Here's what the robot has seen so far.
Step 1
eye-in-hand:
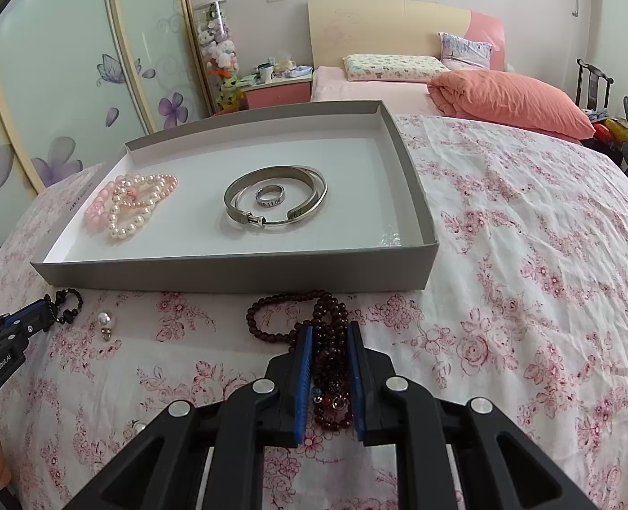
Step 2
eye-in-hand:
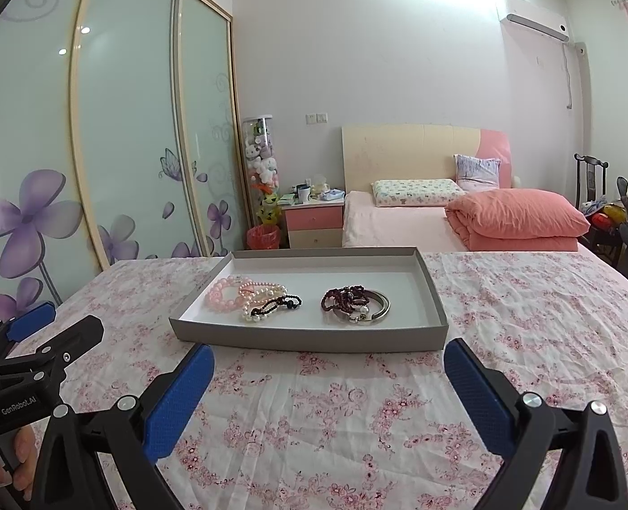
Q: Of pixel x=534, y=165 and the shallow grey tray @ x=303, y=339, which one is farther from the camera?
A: pixel x=534, y=165
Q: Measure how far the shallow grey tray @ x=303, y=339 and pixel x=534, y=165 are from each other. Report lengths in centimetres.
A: 286 cm
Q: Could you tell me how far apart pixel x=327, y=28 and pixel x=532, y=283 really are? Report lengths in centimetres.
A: 246 cm
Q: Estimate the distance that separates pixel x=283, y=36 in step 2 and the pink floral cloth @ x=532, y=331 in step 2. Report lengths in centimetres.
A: 262 cm
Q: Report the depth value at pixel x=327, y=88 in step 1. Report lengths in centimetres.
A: 136 cm
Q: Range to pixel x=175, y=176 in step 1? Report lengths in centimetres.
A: 26 cm
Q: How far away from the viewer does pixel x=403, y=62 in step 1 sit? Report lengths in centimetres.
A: 140 cm
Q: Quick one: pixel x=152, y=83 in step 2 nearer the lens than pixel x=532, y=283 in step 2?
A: no
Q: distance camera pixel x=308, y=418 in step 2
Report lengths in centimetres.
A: 21 cm
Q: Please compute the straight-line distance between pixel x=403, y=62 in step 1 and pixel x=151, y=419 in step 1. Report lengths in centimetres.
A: 196 cm
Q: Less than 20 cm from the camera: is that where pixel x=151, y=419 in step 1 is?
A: yes
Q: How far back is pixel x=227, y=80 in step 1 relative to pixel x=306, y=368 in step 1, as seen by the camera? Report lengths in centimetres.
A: 159 cm
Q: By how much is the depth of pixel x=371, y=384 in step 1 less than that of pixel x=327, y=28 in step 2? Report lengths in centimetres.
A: 170 cm
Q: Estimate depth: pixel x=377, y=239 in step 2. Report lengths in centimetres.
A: 137 cm
